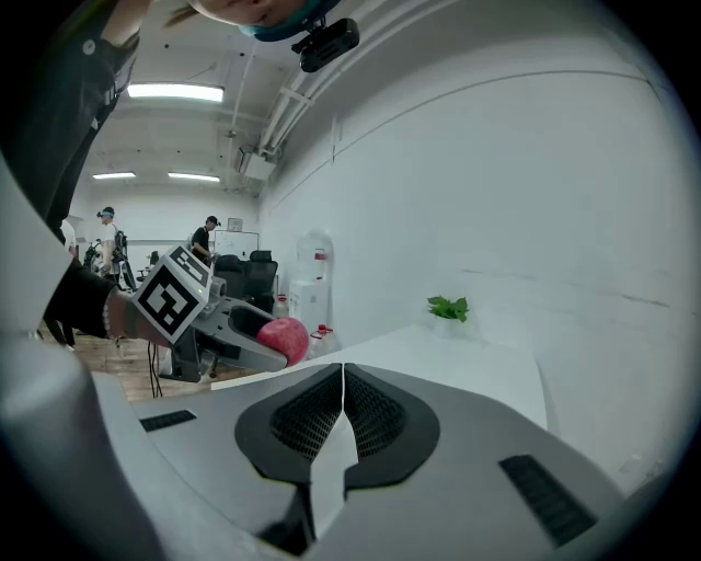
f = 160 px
The spot at pixel (233, 236) has a depth from the camera of 3.7m.
The spot at pixel (347, 237) has a depth from the camera of 1.3m.
The spot at pixel (349, 153) has a depth from the camera of 1.2m.
The spot at pixel (425, 345) has a depth from the camera of 0.6m.
The spot at pixel (295, 244) has a depth from the camera of 2.1m.
The spot at pixel (369, 208) has a depth from the camera of 1.1m.
